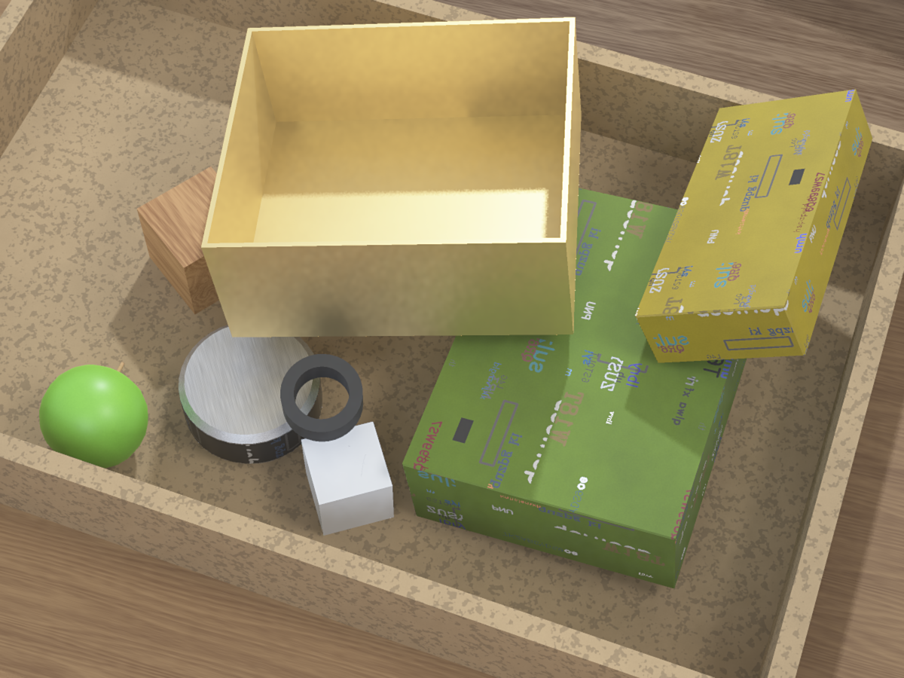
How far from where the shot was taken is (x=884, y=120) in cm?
222.4

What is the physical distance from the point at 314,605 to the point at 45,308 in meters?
0.27

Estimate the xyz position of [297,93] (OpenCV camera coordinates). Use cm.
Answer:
(-9.9, -15.6, 106.1)

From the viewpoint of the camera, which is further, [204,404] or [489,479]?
[204,404]

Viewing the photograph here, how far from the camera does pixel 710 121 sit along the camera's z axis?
3.571ft

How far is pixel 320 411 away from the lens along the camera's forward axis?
102.2cm

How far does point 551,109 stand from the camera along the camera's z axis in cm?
105.6

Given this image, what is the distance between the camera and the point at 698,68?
226.7 centimetres

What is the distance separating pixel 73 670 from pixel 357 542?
6.98 inches

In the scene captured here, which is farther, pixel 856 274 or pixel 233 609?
pixel 856 274

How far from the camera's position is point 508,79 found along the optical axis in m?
1.04

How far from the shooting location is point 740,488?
1006mm

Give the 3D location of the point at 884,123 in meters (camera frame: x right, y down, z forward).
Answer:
(0.576, -0.287, 2.222)

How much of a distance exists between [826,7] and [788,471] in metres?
1.45

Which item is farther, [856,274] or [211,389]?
[856,274]

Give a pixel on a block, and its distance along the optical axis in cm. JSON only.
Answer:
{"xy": [349, 480], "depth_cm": 95.8}

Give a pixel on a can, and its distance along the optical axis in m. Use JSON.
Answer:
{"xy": [244, 395], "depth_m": 0.995}

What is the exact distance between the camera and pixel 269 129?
3.491 feet

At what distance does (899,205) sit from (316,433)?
1.262 ft
